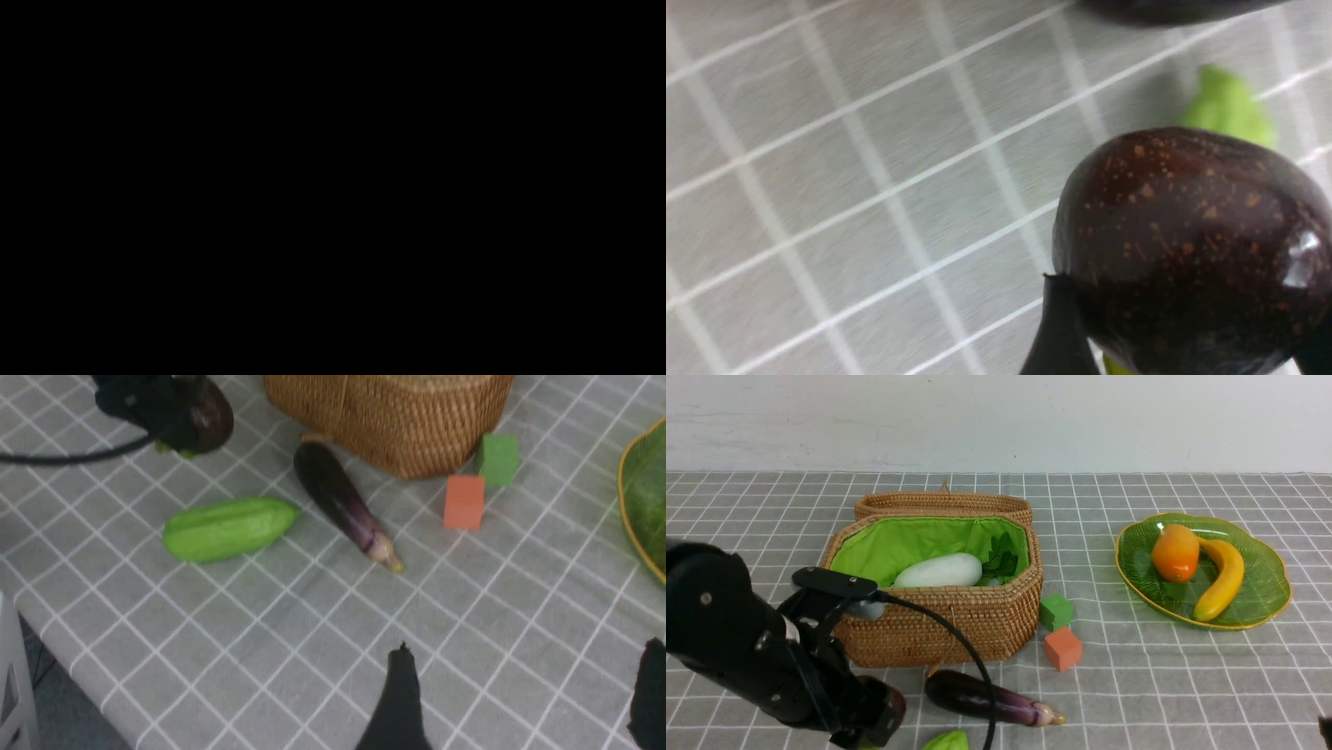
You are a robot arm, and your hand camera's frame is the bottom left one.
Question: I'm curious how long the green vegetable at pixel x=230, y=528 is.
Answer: Around 13.0 centimetres

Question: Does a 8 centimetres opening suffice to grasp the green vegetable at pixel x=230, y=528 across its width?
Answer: Yes

